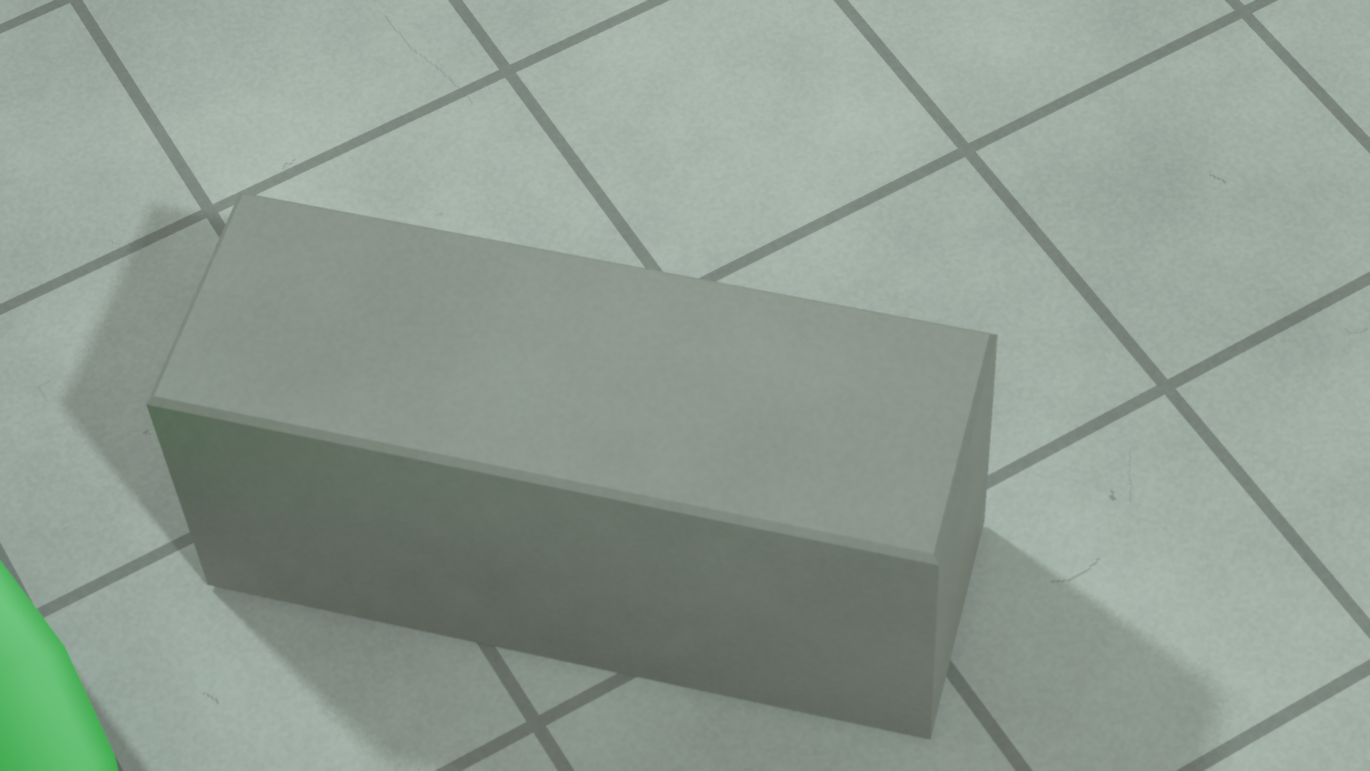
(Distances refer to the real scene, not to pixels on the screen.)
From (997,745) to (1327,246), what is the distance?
9.0 centimetres

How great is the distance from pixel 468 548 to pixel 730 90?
0.10 m

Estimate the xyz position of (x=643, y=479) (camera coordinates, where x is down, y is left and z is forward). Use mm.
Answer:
(11, 5, 342)

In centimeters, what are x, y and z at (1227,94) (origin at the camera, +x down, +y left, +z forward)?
(-4.1, -7.7, 42.6)

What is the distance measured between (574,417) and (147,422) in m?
0.08

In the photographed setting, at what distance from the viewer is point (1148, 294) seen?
1.334 feet

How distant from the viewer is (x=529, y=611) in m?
0.37

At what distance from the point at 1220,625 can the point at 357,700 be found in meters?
0.11

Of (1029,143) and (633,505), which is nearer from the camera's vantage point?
(633,505)

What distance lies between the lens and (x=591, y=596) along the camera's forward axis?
0.36m

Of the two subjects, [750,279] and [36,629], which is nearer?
[36,629]

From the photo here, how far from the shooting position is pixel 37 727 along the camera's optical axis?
14.20 inches

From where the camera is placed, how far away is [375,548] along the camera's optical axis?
366 millimetres

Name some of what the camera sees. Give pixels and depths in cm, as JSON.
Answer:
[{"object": "block", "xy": [582, 459], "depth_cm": 34.4}]

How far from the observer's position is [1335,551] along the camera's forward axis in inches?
15.06

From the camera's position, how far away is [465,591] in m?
0.37

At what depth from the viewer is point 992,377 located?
35.7 cm
